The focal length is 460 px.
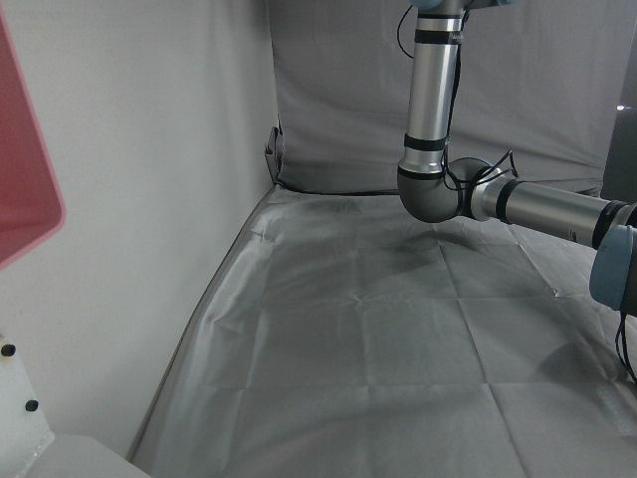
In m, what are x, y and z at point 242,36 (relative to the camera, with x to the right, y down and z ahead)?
(-0.171, -0.445, 1.014)

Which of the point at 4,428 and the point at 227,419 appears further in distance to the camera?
the point at 227,419

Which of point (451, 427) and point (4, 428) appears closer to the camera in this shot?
point (4, 428)

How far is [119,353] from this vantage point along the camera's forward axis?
21.95 inches

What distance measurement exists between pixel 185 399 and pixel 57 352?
0.24 metres

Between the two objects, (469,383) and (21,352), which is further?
(469,383)

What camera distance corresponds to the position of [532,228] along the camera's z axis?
871mm

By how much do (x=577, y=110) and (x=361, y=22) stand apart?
62.4 centimetres

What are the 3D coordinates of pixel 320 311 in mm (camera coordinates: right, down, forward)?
(2, 132, 828)

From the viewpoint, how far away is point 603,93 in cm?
120.5

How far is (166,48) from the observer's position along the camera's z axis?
0.67 metres

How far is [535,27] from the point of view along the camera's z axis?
3.811 ft

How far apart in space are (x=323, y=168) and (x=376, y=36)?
0.39 m

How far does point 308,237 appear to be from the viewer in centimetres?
106.0

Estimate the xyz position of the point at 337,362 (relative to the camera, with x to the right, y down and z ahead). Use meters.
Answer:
(0.029, 0.196, 0.722)

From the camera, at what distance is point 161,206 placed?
0.66 meters

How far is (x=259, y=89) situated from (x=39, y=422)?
3.009 feet

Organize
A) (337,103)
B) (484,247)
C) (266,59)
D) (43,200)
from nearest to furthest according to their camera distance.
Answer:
1. (43,200)
2. (484,247)
3. (266,59)
4. (337,103)

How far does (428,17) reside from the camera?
29.82 inches

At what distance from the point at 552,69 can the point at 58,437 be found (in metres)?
1.31

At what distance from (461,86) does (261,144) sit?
1.844 feet

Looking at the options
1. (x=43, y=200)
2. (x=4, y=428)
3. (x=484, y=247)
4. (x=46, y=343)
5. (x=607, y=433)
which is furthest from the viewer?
(x=484, y=247)

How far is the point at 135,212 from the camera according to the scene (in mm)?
589
